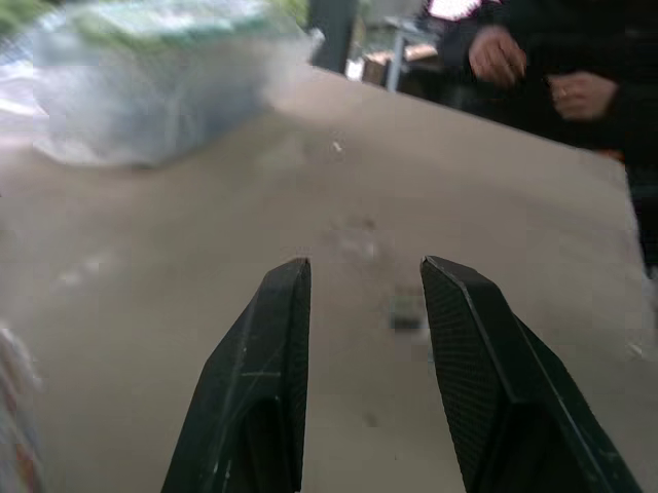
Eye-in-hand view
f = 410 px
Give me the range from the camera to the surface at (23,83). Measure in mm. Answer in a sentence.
The range from the camera to the surface at (23,83) is 378 millimeters.

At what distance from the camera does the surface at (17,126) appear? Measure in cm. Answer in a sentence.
From the lens, the surface at (17,126) is about 37.2 centimeters away.

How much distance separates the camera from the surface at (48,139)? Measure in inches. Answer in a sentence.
Measured from the camera, the surface at (48,139) is 13.8 inches away.

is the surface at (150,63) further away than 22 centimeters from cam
Yes

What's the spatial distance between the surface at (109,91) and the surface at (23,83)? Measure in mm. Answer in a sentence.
The direct distance between the surface at (109,91) and the surface at (23,83) works out to 94 millimeters.

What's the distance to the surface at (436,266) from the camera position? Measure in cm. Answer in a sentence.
The surface at (436,266) appears at a camera distance of 9.4 centimeters.

